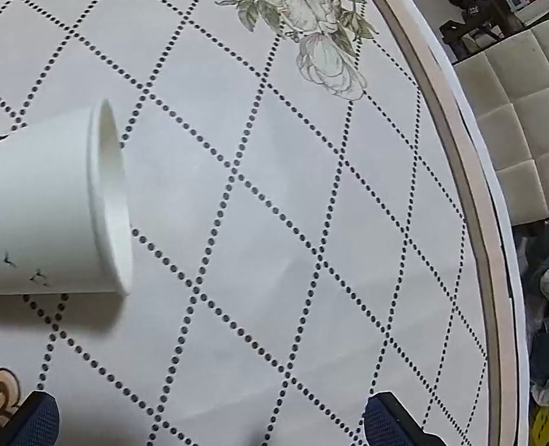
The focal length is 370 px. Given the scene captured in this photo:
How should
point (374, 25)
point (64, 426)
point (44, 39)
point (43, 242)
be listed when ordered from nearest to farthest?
point (43, 242) < point (64, 426) < point (44, 39) < point (374, 25)

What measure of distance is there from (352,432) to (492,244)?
19.3cm

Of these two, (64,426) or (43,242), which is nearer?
(43,242)

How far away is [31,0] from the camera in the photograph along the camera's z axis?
165 mm

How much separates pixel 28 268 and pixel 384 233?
0.193 meters

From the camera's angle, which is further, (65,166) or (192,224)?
(192,224)

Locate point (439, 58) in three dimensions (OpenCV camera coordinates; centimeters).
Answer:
(15.9, -15.9, 29.5)

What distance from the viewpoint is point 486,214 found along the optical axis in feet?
0.899

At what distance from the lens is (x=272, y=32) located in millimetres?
224

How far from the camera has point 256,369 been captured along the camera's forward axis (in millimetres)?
172

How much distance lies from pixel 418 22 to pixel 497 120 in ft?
1.926

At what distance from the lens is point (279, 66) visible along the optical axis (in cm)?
21.8

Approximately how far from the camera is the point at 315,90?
8.83 inches

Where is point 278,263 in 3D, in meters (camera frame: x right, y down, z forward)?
(0.002, 0.021, 0.188)

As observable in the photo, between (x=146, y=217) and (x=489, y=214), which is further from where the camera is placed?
(x=489, y=214)

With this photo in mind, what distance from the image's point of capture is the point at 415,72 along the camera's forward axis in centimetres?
27.5

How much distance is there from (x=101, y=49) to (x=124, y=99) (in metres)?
0.039

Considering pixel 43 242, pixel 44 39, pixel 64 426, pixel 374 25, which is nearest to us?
pixel 43 242

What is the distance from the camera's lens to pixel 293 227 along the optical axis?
196mm

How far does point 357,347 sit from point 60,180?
0.570 ft

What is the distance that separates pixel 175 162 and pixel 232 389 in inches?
4.60

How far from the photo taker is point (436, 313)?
229 millimetres

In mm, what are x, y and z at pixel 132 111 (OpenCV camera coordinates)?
(-71, -61, 175)
